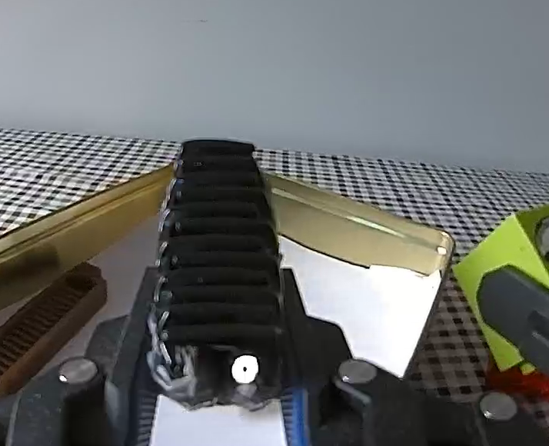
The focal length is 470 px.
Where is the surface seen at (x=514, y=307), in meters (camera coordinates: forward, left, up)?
(0.113, -0.064, -0.024)

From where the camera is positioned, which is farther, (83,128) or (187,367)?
(83,128)

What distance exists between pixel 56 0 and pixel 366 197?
0.38 m

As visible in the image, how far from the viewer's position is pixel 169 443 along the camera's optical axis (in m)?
0.17

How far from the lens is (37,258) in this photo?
229 millimetres

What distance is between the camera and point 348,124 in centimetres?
51.1

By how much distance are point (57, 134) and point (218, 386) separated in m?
0.47

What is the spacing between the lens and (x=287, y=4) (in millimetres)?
446

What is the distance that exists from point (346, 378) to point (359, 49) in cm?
45.2

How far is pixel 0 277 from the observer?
8.24 inches

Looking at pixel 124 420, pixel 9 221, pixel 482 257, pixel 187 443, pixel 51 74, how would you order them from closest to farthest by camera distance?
pixel 124 420, pixel 482 257, pixel 187 443, pixel 9 221, pixel 51 74

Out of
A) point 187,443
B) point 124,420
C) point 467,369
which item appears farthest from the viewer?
point 467,369

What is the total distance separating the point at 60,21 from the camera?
1.432 feet

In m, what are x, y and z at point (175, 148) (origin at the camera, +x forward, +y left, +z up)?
(0.480, 0.103, 0.078)

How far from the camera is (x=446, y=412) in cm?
7.5

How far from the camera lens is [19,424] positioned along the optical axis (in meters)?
0.06

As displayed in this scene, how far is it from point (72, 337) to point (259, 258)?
0.517 ft

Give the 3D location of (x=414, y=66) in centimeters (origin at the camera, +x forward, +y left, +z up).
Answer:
(48.3, -15.9, 16.8)

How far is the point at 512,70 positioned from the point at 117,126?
0.47m

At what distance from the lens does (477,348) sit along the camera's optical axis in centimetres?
25.4

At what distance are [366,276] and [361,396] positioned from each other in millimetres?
230

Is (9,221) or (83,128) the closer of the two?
(9,221)

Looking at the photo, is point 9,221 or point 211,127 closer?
point 9,221
